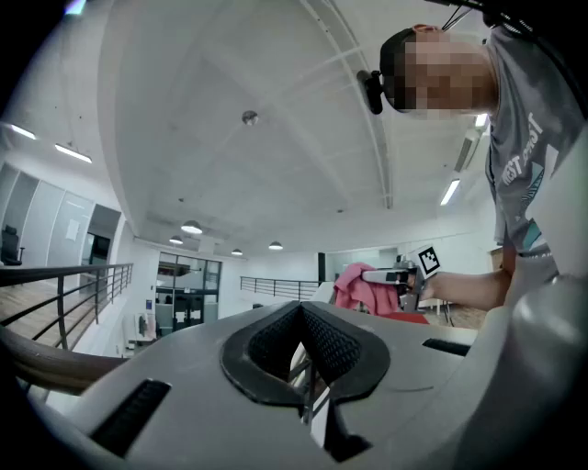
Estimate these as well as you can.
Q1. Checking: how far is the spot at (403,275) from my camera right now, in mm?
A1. around 267 mm

